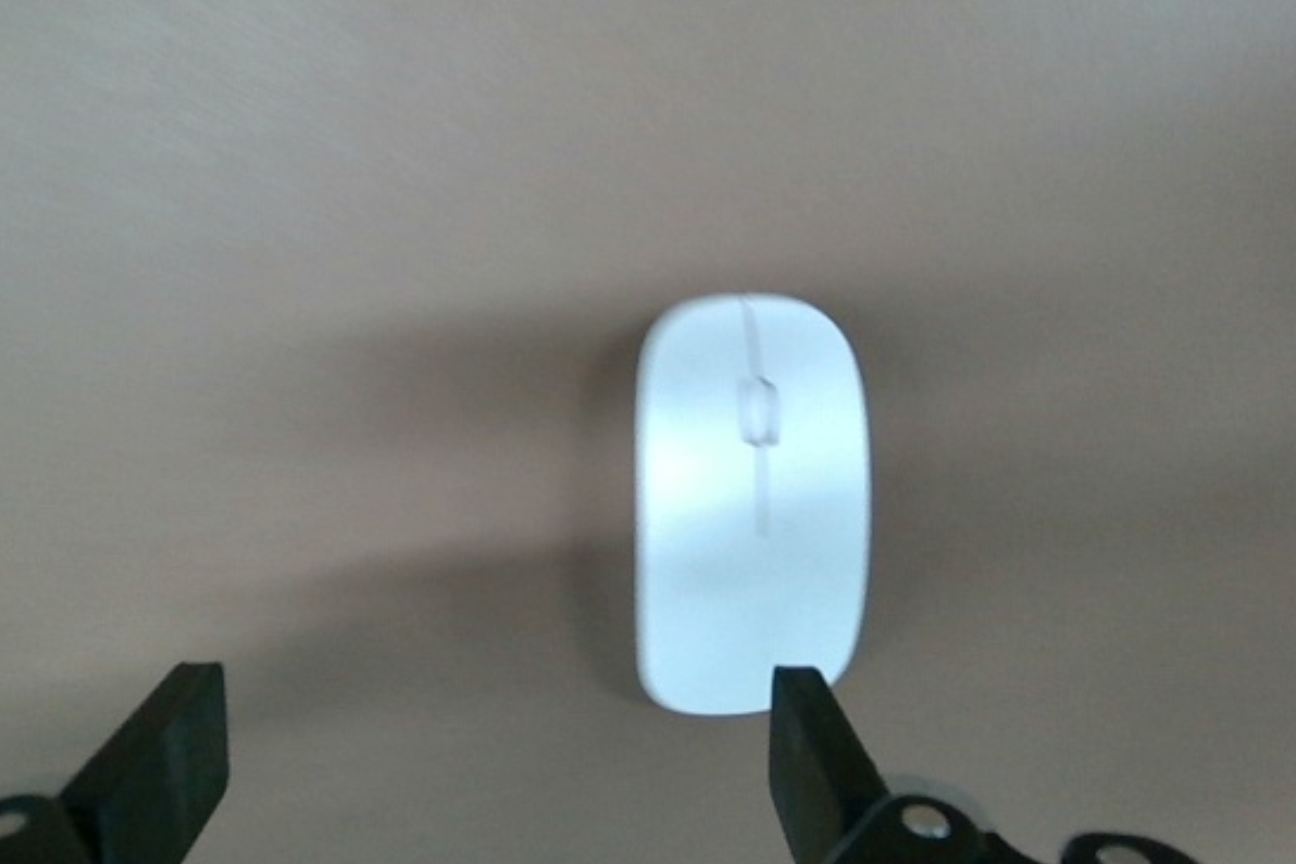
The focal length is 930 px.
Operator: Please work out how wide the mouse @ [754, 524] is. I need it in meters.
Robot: Approx. 0.059 m
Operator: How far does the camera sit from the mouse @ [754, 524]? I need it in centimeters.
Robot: Approx. 22.9 cm
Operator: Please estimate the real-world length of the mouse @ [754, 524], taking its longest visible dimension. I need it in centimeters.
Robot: Approx. 11.1 cm
